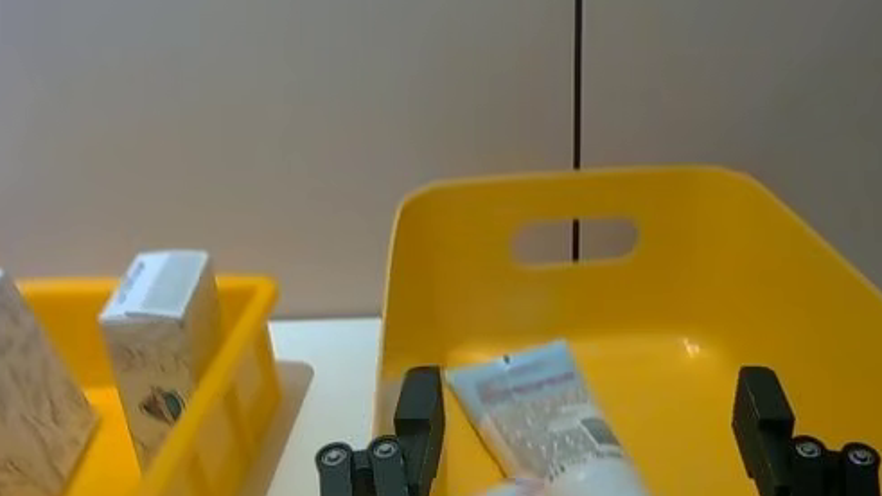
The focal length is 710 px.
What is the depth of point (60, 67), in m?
0.405
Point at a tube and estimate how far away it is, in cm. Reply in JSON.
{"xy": [530, 408], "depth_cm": 37.6}
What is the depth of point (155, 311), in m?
0.309
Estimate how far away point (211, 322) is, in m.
0.353
